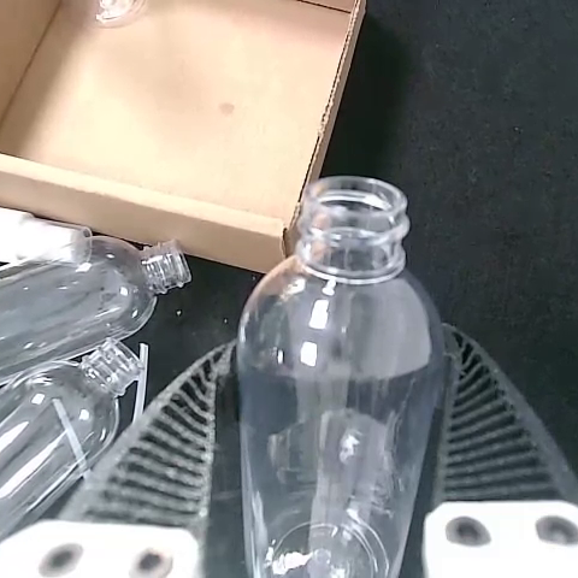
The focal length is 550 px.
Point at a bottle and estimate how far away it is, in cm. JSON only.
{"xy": [36, 312], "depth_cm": 21.4}
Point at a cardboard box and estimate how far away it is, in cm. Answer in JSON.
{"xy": [178, 123], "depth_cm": 26.3}
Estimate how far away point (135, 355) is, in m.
0.225
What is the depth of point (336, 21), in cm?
28.2
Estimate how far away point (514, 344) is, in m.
0.231
